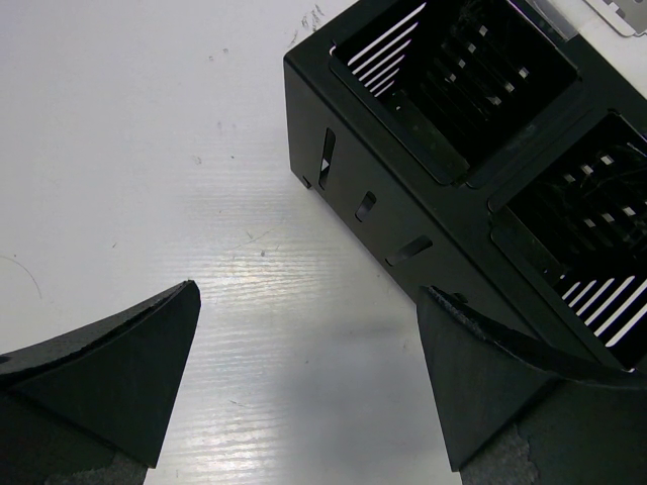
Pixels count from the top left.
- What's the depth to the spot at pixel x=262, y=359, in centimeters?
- Around 26.5 cm
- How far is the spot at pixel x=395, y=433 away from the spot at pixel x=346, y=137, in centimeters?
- Around 20.1 cm
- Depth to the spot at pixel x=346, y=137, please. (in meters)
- Around 0.163 m
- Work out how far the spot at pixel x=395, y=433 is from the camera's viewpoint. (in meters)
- Around 0.262 m
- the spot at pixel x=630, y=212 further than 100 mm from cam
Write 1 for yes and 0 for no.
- 1
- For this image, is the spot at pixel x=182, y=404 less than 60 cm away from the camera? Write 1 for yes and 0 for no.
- 1
